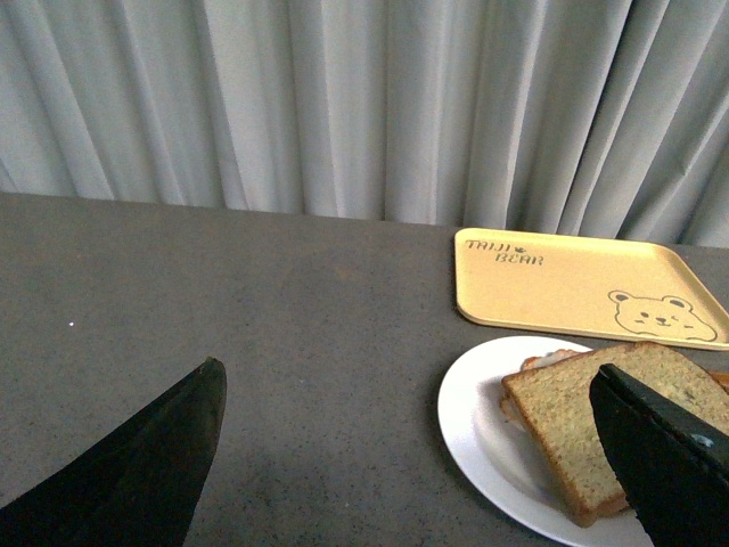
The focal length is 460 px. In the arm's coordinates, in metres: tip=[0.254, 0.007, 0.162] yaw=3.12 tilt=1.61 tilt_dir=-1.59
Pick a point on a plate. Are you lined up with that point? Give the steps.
Plate: pixel (474, 415)
Where the gripper would land if lowered vertically: below the image
Error right in the image ≈ 0.091 m
Error up in the image ≈ 0.205 m
Image right, in the arm's axes = (cos(yaw), sin(yaw)) = (cos(3.12), sin(3.12)) = (-1.000, 0.022)
Image up, in the arm's axes = (-sin(yaw), cos(yaw)) = (-0.022, -1.000)
Move = error right × image right + error up × image up = 0.091 × (-1.000, 0.022) + 0.205 × (-0.022, -1.000) = (-0.096, -0.203) m
Target = tip + move = (0.254, 0.007) + (-0.096, -0.203) = (0.158, -0.196) m
Length of the move = √((-0.096)² + (-0.203)²) = 0.225 m
Lined up (within 0.02 m)? 0.225 ≥ 0.02, so no
